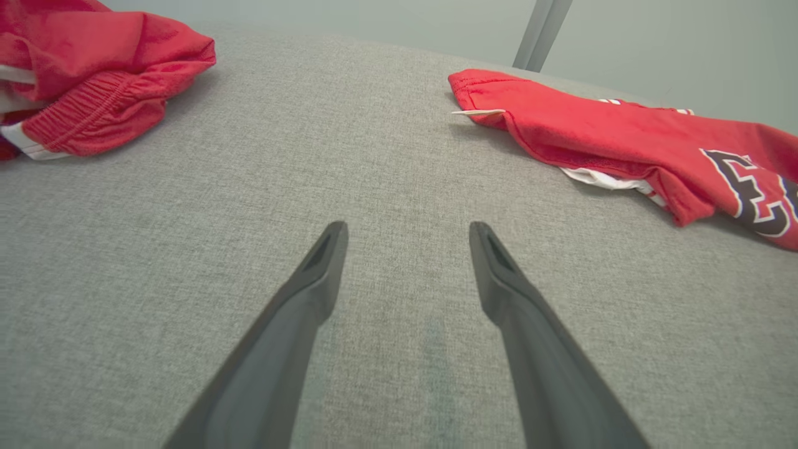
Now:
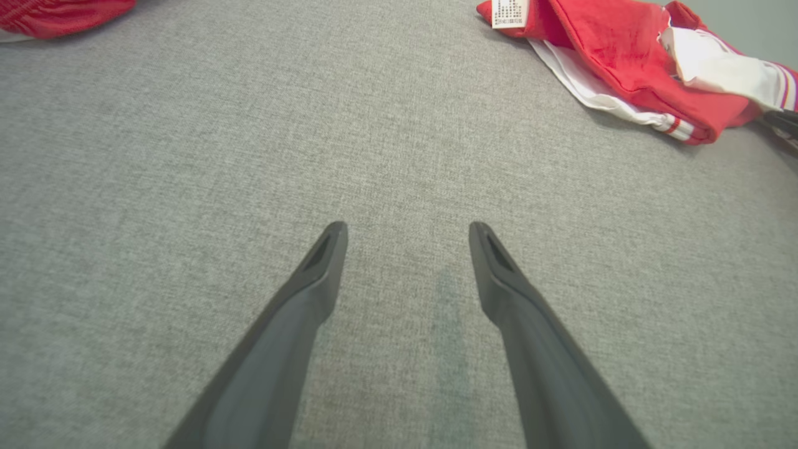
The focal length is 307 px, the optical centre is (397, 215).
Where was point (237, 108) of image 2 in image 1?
[260, 212]
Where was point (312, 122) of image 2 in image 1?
[327, 221]
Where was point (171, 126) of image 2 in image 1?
[202, 235]
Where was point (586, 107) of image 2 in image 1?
[573, 179]
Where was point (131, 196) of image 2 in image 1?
[170, 308]
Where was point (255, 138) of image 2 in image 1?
[277, 242]
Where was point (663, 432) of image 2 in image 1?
out of view
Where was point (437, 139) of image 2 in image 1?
[441, 226]
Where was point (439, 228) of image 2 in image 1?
[449, 317]
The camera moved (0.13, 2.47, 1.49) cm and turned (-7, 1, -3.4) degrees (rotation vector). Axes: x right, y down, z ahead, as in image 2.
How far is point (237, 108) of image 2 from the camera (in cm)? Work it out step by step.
Match in image 1: (260, 212)
Lens distortion: small
Corrected for the turn = (260, 212) rotated by (7, -1, 3.4) degrees = (254, 166)
Parallax in y = 166 − 108 = 58 px
Pixels from centre = 166 − 215 = -49 px
Depth = (focal length × move down − pixels from centre × move ahead) / parallax = (307 × 2.47 − (-49) × 1.49) / 58 = (758.29 − (-73.01)) / 58 = 831.3 / 58 = 14.3 cm
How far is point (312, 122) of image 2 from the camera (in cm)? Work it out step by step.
Match in image 1: (327, 221)
Lens distortion: small
Corrected for the turn = (327, 221) rotated by (7, -1, 3.4) degrees = (322, 179)
Parallax in y = 179 − 122 = 57 px
Pixels from centre = 179 − 215 = -36 px
Depth = (focal length × move down − pixels from centre × move ahead) / parallax = (307 × 2.47 − (-36) × 1.49) / 57 = (758.29 − (-53.64)) / 57 = 811.93 / 57 = 14.2 cm
